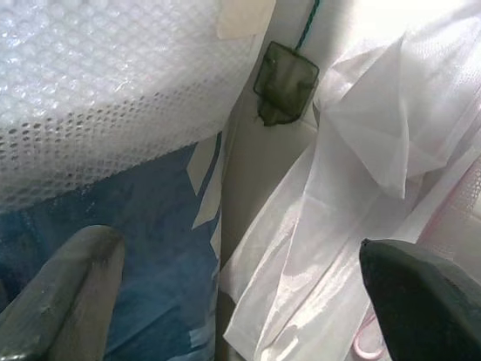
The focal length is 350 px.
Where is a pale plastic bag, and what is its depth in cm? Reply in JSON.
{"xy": [308, 292], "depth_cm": 49.3}
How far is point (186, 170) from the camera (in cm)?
40.5
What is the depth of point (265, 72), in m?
0.512
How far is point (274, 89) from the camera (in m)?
0.514
